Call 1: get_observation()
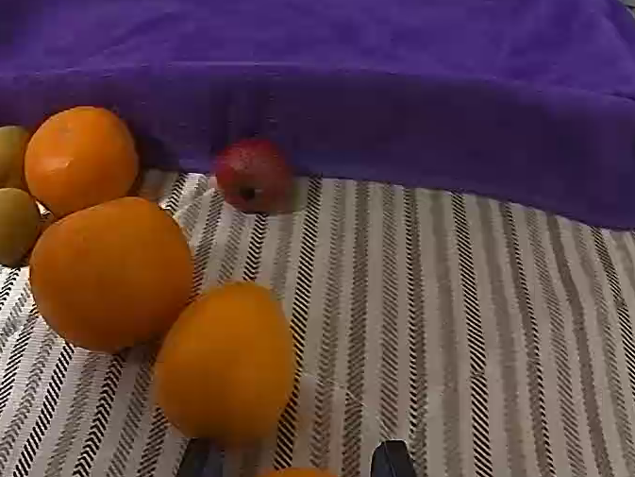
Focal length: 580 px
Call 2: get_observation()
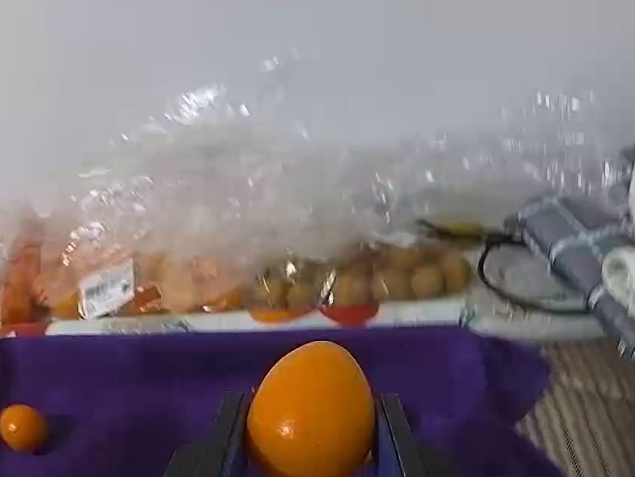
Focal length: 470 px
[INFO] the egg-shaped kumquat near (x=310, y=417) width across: 1.3 inches
